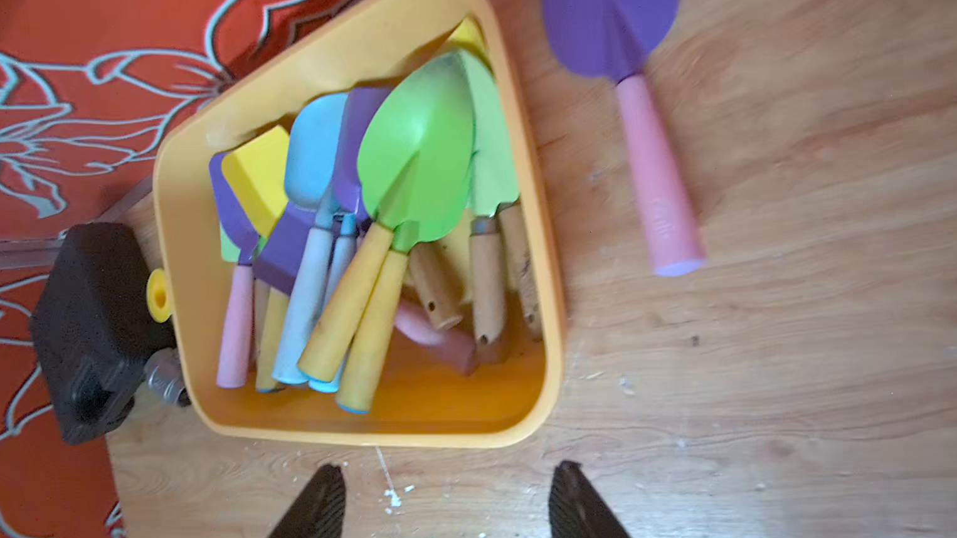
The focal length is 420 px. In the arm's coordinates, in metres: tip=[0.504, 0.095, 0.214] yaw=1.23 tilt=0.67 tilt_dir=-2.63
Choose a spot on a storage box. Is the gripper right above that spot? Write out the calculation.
Storage box: pixel (380, 433)
Where the gripper would land: (612, 323)
Error right in the picture: about -0.127 m
Error up in the picture: about -0.069 m
Picture right, in the arm's axes = (cos(yaw), sin(yaw)) = (cos(1.23), sin(1.23)) = (0.334, 0.942)
Picture up, in the arm's axes = (-sin(yaw), cos(yaw)) = (-0.942, 0.334)
Move = error right * picture right + error up * picture up = -0.127 * (0.334, 0.942) + (-0.069) * (-0.942, 0.334) = (0.023, -0.143) m
Goal = tip + move = (0.504, 0.095) + (0.023, -0.143) = (0.527, -0.048) m
Length of the move = sqrt(0.023^2 + (-0.143)^2) = 0.145 m
Lined up (within 0.02 m)? 0.145 >= 0.02, so no
